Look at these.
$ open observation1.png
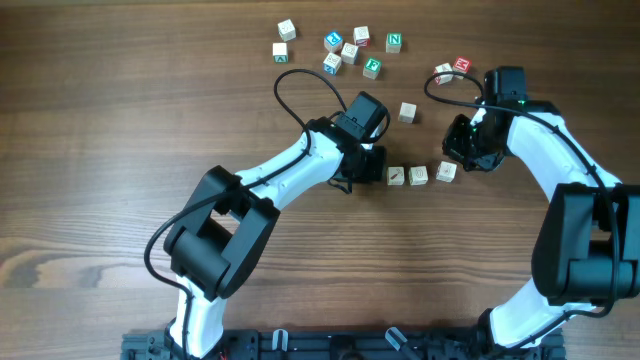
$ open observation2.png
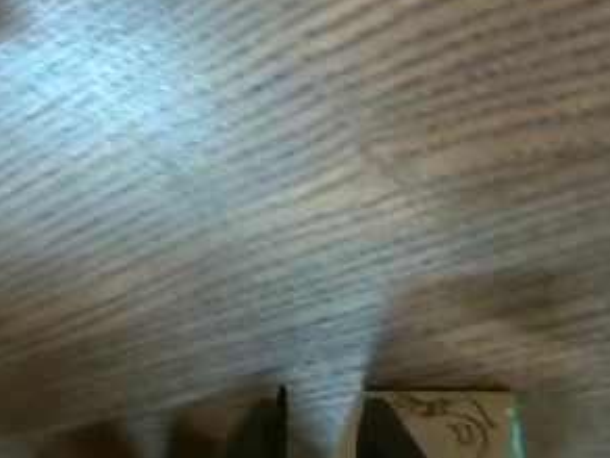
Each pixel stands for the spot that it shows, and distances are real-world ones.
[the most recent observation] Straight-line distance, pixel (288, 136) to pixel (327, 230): 1.8 cm.
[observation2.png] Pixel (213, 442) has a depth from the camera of 15.4 cm.
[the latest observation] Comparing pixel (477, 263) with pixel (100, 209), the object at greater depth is pixel (100, 209).
